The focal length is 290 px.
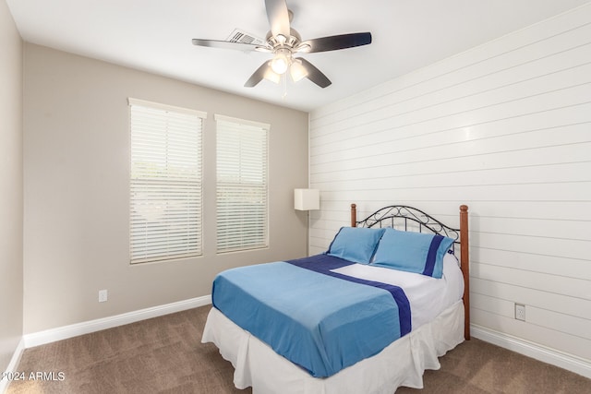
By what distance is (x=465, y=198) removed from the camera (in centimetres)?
295

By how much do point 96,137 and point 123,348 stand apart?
2.15 m

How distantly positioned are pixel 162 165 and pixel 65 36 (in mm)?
1477

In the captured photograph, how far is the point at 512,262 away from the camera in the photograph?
2646 millimetres

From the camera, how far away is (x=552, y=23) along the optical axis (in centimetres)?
242

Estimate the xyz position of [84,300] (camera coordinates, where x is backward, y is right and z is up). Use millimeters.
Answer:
(-2994, -2184, -1070)

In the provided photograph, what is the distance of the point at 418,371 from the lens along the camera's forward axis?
2088mm

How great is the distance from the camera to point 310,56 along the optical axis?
302 centimetres

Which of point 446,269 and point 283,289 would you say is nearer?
point 283,289

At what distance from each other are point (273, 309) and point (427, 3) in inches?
100

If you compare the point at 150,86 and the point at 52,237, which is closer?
the point at 52,237

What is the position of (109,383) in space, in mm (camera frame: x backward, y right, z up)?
(-2186, -1406, -1409)

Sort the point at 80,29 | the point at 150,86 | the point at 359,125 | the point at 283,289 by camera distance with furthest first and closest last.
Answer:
the point at 359,125, the point at 150,86, the point at 80,29, the point at 283,289

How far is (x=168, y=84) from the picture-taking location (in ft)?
11.6

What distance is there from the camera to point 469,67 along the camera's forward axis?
2928 mm

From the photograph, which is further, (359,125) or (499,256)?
(359,125)

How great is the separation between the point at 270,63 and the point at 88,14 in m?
1.53

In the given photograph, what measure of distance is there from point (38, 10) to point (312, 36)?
7.37 feet

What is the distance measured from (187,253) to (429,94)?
3482 millimetres

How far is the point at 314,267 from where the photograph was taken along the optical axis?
9.55ft

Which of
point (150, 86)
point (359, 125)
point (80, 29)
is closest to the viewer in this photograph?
point (80, 29)

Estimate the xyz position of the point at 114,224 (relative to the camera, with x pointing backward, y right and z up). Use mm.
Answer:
(-3188, -1989, -305)

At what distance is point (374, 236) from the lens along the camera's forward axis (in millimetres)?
3248
